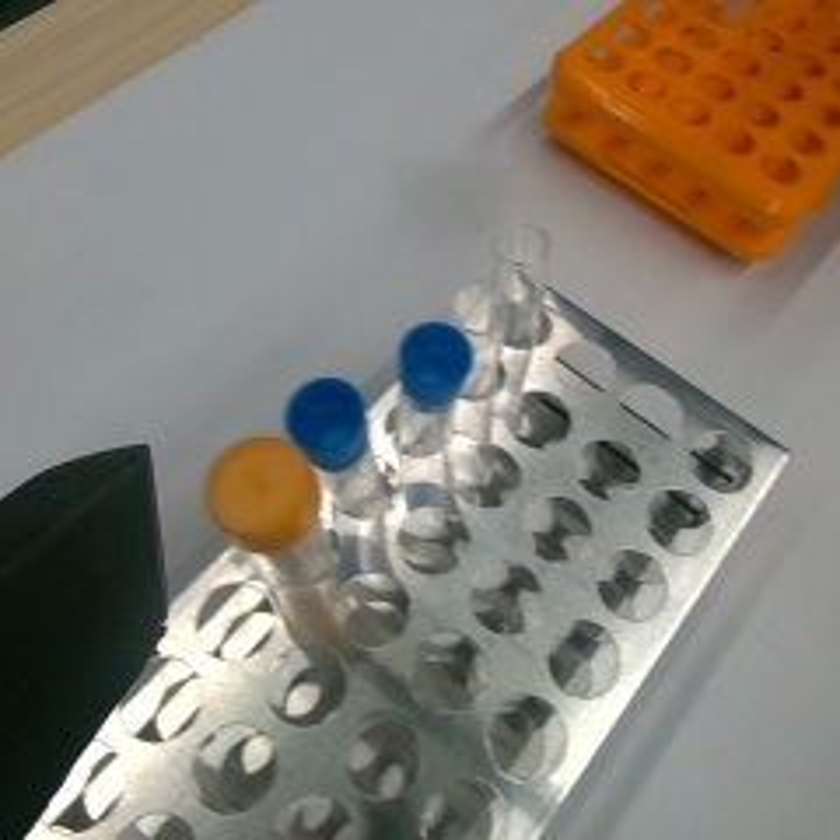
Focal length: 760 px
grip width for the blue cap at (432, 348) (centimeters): 1.5
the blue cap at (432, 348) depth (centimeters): 16.5
